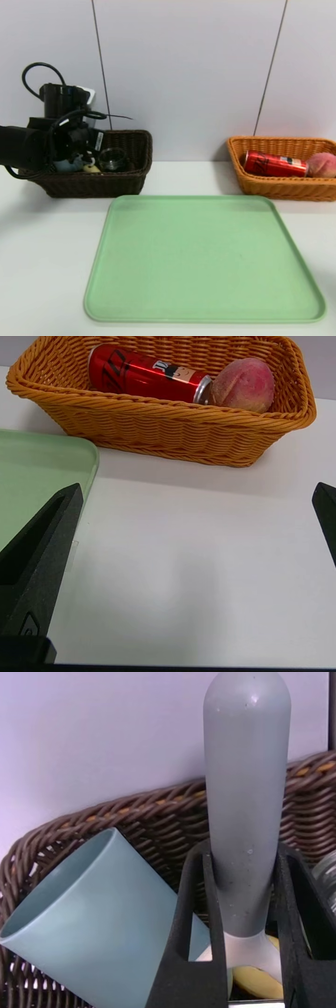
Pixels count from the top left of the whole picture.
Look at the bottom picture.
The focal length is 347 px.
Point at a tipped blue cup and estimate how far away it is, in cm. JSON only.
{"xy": [89, 924], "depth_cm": 13.8}
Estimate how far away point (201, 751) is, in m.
0.160
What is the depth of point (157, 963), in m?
0.157
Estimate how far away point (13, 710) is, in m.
0.137
